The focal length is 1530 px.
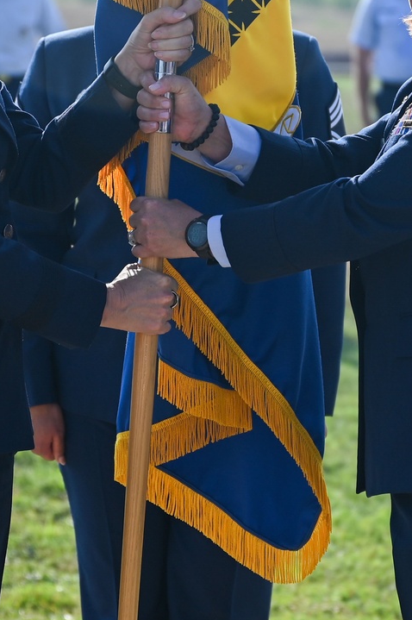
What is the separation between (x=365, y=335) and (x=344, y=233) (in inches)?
9.4

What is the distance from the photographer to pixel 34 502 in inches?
272

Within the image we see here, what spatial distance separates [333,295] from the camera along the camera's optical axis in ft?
13.3

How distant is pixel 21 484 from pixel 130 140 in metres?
3.82

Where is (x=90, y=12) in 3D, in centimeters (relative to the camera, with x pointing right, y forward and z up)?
(-304, 4066, 785)

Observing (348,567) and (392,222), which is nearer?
(392,222)

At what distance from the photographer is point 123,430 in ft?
11.7

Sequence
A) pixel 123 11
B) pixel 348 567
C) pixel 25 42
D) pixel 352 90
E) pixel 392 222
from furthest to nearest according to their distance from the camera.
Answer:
pixel 352 90 > pixel 25 42 > pixel 348 567 > pixel 123 11 > pixel 392 222

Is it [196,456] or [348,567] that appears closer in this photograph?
[196,456]

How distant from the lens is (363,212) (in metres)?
3.04

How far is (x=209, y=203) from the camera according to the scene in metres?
3.63

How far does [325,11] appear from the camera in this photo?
178ft

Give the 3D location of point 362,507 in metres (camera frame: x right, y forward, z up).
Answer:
(0.72, 7.02, -0.91)

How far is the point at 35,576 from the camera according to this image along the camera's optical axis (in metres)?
6.08

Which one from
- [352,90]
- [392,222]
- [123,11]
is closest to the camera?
[392,222]

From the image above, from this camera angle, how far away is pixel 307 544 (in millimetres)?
3586

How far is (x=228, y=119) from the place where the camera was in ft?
11.6

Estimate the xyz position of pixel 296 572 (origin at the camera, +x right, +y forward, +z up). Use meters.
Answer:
(0.21, 3.54, -0.61)

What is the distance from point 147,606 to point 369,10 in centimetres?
731

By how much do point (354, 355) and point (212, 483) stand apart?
5.71 meters

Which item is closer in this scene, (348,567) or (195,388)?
(195,388)

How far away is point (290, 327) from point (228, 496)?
1.40 ft

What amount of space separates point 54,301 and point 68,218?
0.82m
